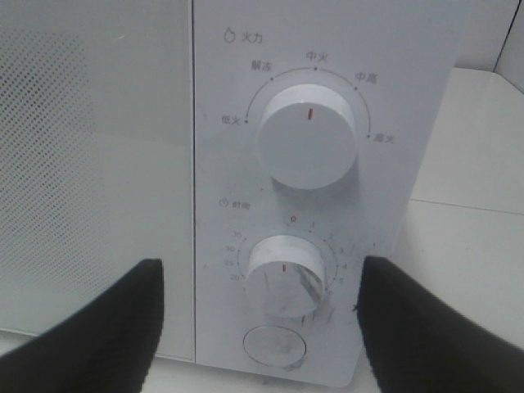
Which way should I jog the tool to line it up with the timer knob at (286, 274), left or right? right
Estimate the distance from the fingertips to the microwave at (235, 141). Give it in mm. 70mm
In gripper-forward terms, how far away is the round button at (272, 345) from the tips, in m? 0.085m
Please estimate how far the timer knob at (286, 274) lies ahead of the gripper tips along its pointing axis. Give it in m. 0.054m
